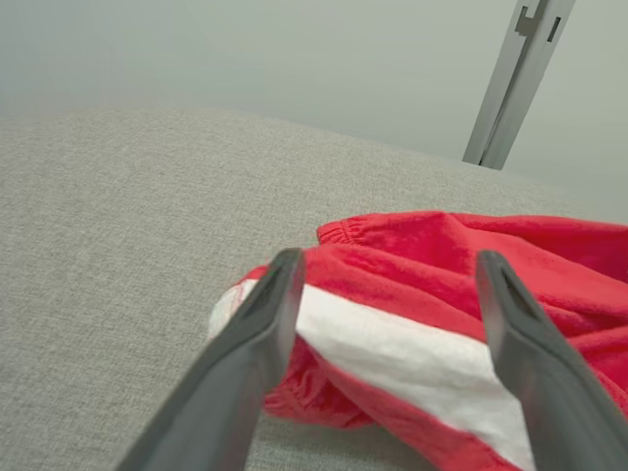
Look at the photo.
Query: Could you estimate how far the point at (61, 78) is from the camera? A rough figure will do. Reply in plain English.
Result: The scene depth at the point at (61, 78) is 78 centimeters.
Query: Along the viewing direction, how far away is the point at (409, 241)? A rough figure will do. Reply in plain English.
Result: Looking through the camera, the point at (409, 241) is about 22 centimeters away.
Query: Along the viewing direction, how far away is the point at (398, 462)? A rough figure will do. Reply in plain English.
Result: The point at (398, 462) appears at a camera distance of 17 centimeters.
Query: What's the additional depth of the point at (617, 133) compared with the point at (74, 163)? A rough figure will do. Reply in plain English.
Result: Measured from the camera, the point at (617, 133) sits behind the point at (74, 163) by 32 centimeters.
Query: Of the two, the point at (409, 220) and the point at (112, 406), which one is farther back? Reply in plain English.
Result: Of the point at (409, 220) and the point at (112, 406), the one sitting further away is the point at (409, 220).
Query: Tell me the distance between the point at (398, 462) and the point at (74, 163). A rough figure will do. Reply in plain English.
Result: Measured point to point, the point at (398, 462) and the point at (74, 163) are 30 centimeters apart.
